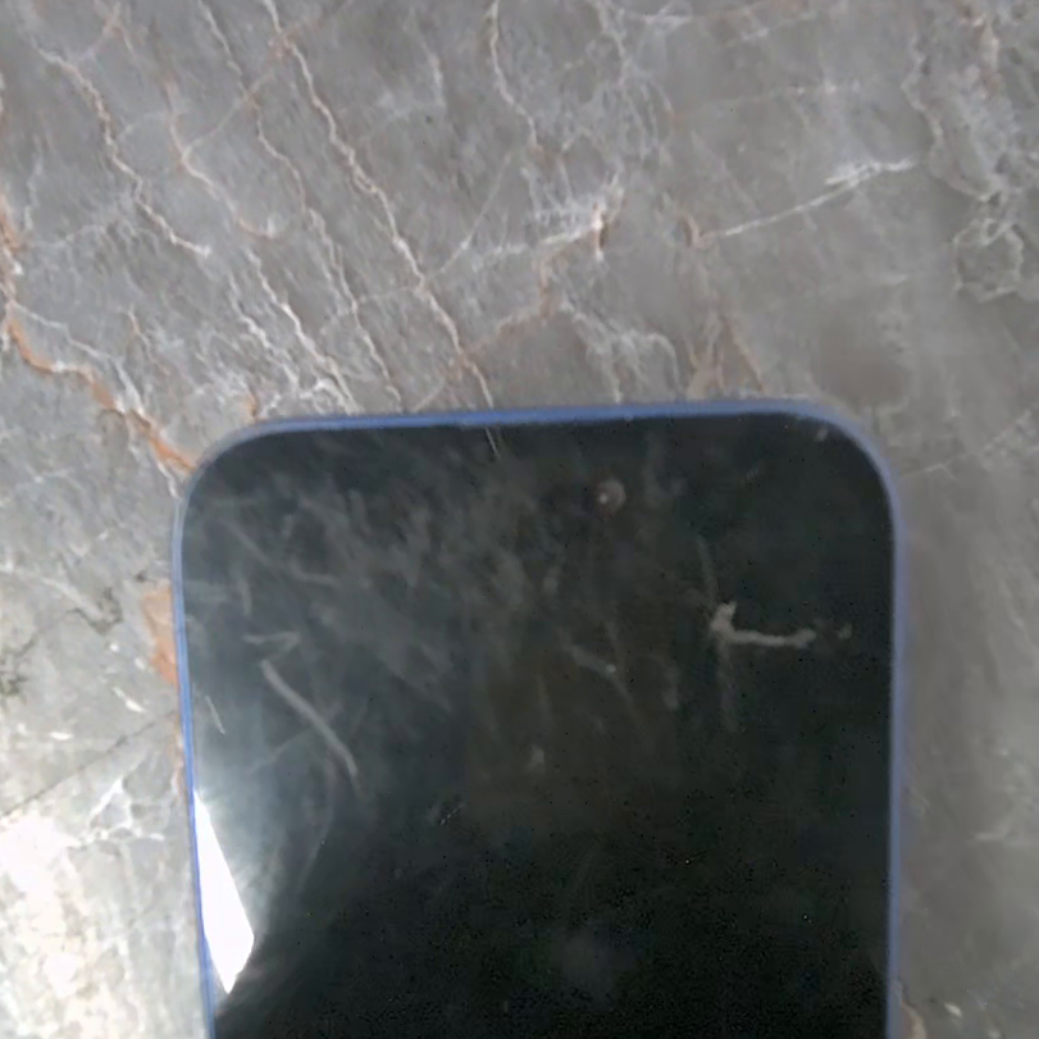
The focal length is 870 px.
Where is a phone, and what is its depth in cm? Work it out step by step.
Location: (541, 637)
Edges: (201, 922), (888, 922)
Apparent span = 888 - 201 = 687 px
True span ≈ 6.7 cm
Distance = focal length · true span / apparent span = 870 · 6.7 / 687 = 8.5 cm
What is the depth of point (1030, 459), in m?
0.125
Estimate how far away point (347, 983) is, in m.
0.086
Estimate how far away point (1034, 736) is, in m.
0.125
